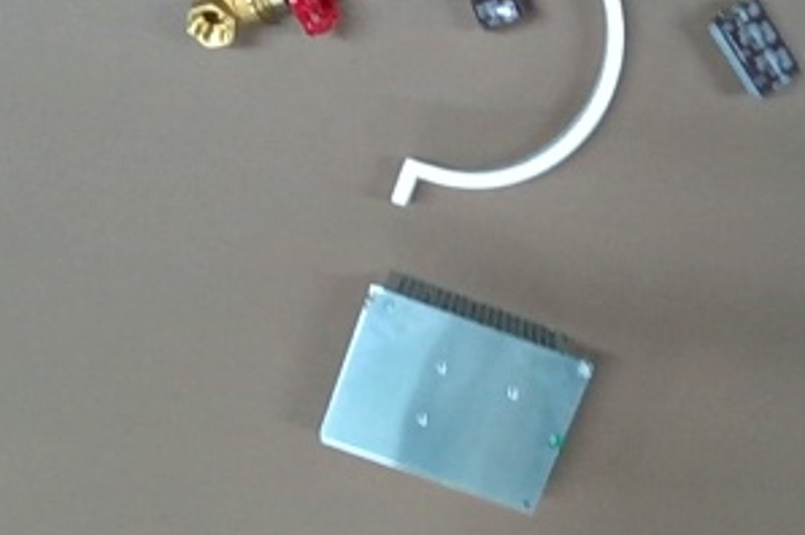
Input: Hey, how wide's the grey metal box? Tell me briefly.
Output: Looks like 13.0 centimeters.
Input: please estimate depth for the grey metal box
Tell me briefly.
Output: Close to 58.5 centimeters.
